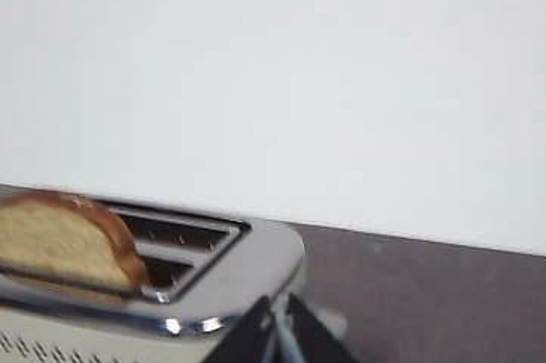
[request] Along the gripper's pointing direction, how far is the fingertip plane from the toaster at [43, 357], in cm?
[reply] The toaster at [43, 357] is 24.1 cm ahead.
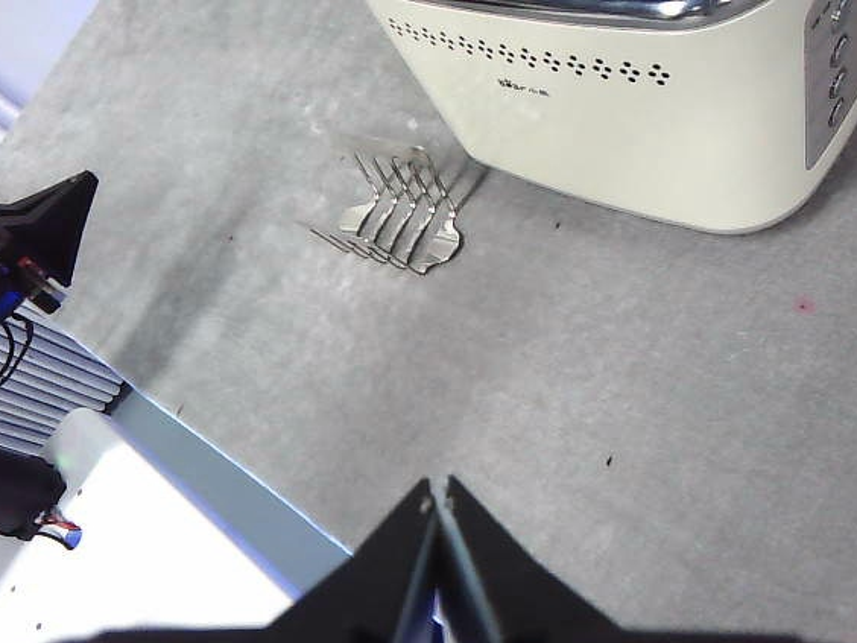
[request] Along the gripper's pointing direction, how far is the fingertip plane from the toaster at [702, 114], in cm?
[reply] The toaster at [702, 114] is 22.0 cm ahead.
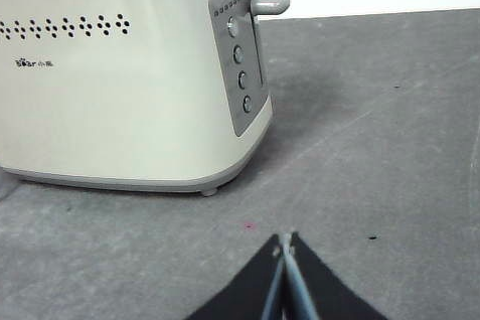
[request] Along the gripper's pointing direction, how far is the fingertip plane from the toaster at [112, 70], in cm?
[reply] The toaster at [112, 70] is 20.5 cm ahead.
